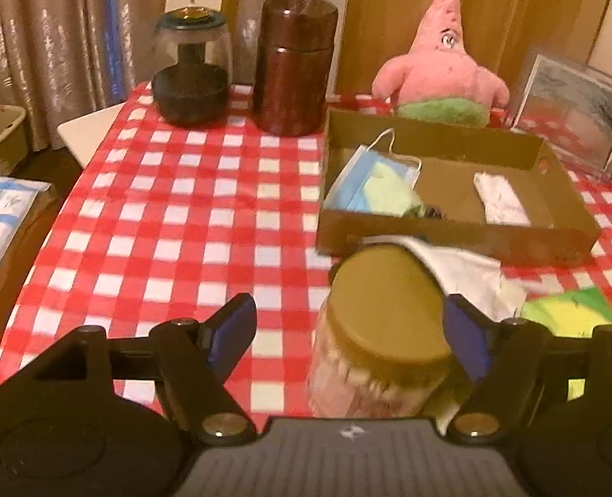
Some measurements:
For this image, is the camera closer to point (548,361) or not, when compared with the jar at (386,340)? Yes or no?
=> yes
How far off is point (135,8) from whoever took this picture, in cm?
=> The depth is 134.0 centimetres.
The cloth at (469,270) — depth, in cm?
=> Looks like 27.2 centimetres.
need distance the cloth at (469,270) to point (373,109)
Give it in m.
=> ~0.495 metres
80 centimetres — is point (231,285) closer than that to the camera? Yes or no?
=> yes
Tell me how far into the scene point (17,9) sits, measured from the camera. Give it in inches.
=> 50.1 inches from the camera.
